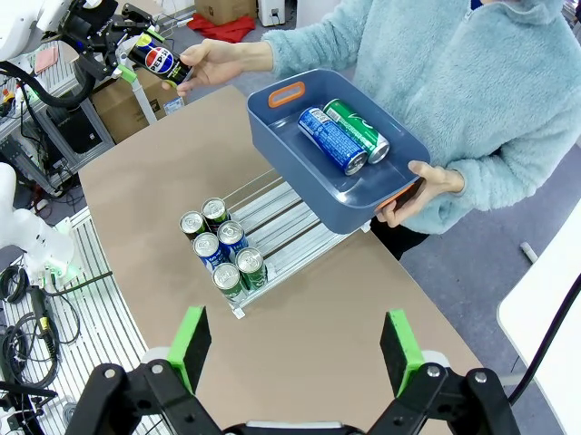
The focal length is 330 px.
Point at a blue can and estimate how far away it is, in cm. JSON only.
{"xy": [315, 124], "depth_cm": 54.0}
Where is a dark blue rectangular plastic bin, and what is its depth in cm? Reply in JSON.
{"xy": [300, 94], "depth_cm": 58.1}
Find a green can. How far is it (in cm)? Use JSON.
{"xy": [368, 138], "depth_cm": 52.4}
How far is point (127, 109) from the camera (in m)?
1.84
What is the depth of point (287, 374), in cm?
63.8
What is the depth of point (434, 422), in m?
0.58
